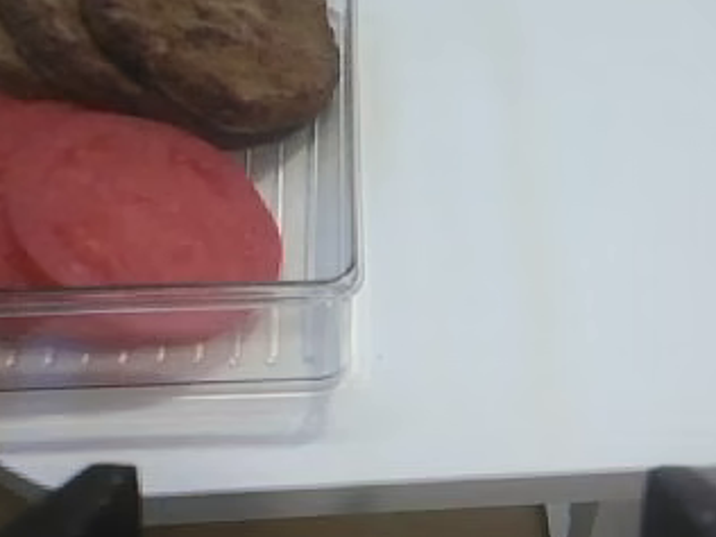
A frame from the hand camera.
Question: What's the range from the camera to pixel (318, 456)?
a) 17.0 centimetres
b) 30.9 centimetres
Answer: b) 30.9 centimetres

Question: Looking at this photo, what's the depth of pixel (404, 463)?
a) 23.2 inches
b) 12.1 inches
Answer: b) 12.1 inches

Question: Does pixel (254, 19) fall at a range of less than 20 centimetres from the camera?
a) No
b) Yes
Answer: a) No

